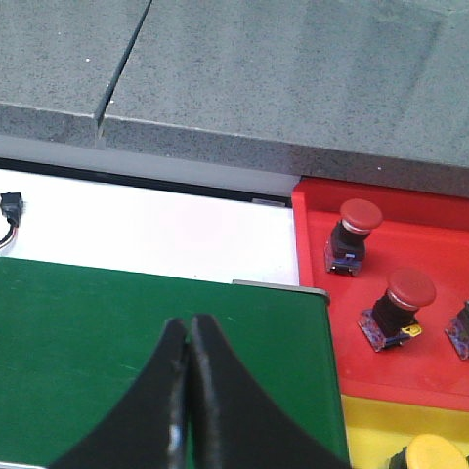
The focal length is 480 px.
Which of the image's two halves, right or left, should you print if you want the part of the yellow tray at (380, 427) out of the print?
left

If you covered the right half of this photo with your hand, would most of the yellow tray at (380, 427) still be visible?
no

